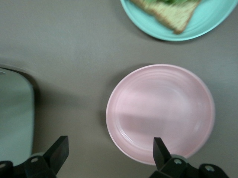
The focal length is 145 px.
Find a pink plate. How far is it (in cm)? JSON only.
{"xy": [160, 113], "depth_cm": 29.1}
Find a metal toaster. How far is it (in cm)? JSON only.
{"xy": [14, 115], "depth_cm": 23.4}
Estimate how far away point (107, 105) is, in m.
0.273
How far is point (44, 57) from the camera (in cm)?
27.9
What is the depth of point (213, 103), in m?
0.282
